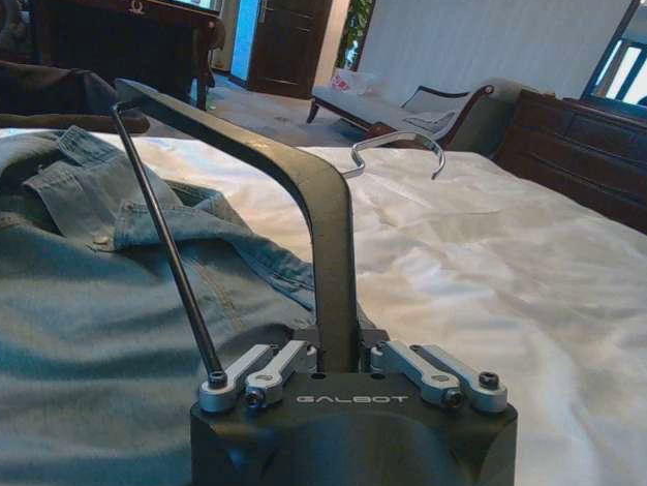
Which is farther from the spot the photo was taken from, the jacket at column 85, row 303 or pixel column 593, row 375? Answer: Pixel column 593, row 375
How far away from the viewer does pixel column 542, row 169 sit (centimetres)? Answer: Around 272.2 centimetres
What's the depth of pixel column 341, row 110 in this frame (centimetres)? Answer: Around 372.8 centimetres
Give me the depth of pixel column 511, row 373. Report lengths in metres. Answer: Around 0.474 metres
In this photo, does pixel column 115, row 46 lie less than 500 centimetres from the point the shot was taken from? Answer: Yes
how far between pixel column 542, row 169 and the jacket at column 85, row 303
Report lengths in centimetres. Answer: Around 293.0 centimetres
